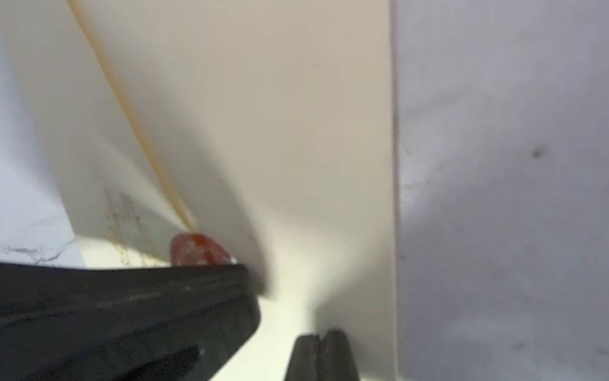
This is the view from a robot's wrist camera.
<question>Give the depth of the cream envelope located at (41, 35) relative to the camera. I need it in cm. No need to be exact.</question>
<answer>11 cm</answer>
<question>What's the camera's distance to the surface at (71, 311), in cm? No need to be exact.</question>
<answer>8 cm</answer>
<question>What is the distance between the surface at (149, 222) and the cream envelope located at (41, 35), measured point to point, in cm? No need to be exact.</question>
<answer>6 cm</answer>
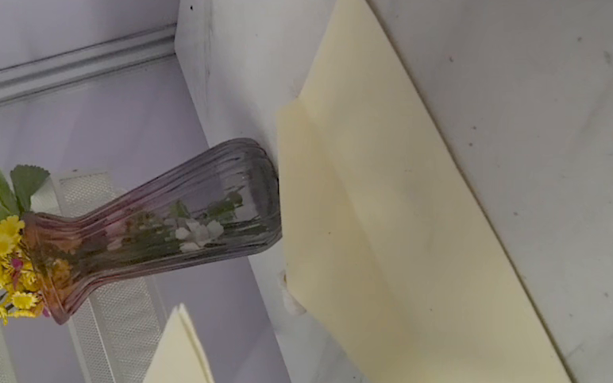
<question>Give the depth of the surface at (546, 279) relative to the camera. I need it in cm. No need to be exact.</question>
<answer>22 cm</answer>
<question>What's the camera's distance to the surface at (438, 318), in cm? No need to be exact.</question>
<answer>30 cm</answer>
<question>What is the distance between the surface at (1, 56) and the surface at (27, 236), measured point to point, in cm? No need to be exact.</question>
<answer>32 cm</answer>
